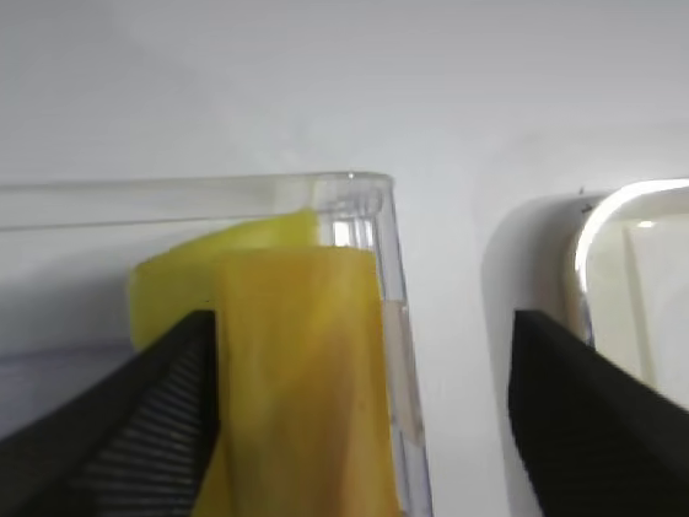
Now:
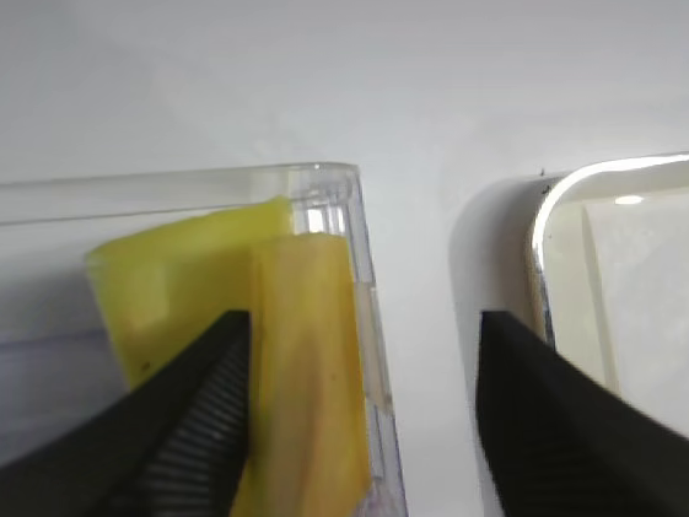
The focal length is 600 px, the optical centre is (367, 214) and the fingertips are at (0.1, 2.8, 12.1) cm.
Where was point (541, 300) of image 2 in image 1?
[583, 325]
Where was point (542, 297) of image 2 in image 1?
[585, 322]
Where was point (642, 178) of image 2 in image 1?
out of view
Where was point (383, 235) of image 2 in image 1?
[415, 250]
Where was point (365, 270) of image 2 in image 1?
[395, 288]
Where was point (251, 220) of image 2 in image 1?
[273, 231]
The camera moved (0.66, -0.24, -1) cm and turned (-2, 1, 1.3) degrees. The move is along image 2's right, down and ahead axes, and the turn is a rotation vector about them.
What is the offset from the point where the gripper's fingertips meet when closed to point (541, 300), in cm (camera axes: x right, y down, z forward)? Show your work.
Same point in image 1: (583, 325)
Lens distortion: small
Without the rotation = (583, 325) rotated by (2, -1, -1.3) degrees = (572, 298)
Shift in x = 572 − 541 = 31 px
Pixels from centre = 572 − 367 = 205 px
Depth = (focal length × move right − pixels from centre × move ahead) ÷ shift = (600 × 0.66 − 205 × (-1)) ÷ 31 = (396 − (-205)) ÷ 31 = 601 ÷ 31 = 19.4 cm
Right of the camera = (x − centre x) × depth ÷ focal length = (541 − 367) × 19.4 ÷ 600 = 5.6 cm
Down from the camera = (y − centre y) × depth ÷ focal length = (300 − 214) × 19.4 ÷ 600 = 2.8 cm
From the fingertips = (right, down, depth) − fingertips = (5.6, 2.8, 19.4) − (0.1, 2.8, 12.1) = (5.5, 0.0, 7.3) cm
Between the fingers? no
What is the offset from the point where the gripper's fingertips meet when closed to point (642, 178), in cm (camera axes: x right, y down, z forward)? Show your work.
Same point in image 1: out of view, so can't triangulate
Estimated depth ≈ 21.8 cm
Right of the camera = (x − centre x) × depth ÷ focal length = (642 − 367) × 21.8 ÷ 600 = 10.0 cm
Down from the camera = (y − centre y) × depth ÷ focal length = (178 − 214) × 21.8 ÷ 600 = -1.3 cm
From the fingertips = (right, down, depth) − fingertips = (10.0, -1.3, 21.8) − (0.1, 2.8, 12.1) = (9.9, -4.1, 9.7) cm
Between the fingers? no
